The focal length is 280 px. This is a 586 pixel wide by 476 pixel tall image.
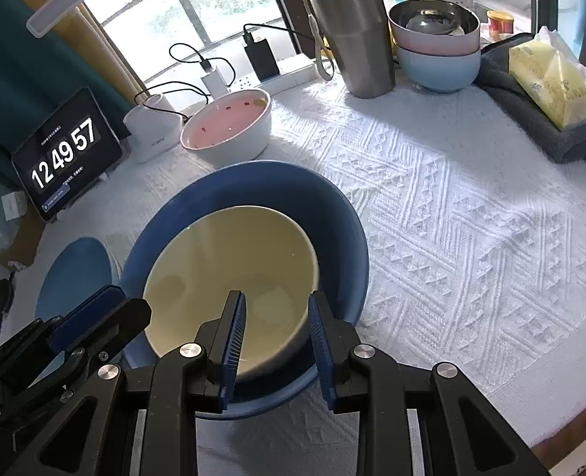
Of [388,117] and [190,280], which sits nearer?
[190,280]

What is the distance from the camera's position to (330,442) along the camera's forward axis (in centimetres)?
15.1

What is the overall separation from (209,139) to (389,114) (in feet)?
0.773

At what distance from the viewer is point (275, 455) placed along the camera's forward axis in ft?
0.505

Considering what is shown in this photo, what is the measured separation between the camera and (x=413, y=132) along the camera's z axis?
27.1 centimetres

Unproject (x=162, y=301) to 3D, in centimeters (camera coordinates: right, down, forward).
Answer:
(-8.3, 4.2, 16.1)

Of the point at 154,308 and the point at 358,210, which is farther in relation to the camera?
the point at 358,210

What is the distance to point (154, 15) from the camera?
123.5cm

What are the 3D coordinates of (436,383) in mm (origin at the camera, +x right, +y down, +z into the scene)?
(42, 43, 65)

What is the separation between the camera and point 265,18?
146.9 centimetres

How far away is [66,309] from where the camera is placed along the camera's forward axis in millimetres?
275

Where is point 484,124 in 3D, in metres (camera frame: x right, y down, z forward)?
(0.223, -0.126, 0.243)

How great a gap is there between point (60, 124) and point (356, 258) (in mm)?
580

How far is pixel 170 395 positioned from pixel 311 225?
135mm

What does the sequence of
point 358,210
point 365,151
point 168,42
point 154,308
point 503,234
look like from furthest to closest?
point 168,42
point 365,151
point 358,210
point 503,234
point 154,308

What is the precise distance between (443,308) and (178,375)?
0.179 meters

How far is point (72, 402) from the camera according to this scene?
47 mm

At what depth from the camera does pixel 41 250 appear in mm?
392

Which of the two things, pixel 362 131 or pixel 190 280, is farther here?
pixel 362 131

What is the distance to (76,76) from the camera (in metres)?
0.327

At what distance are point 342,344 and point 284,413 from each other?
127 millimetres

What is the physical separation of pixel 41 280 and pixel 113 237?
0.702 ft

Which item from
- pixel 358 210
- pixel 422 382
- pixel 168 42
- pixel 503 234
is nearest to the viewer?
pixel 422 382
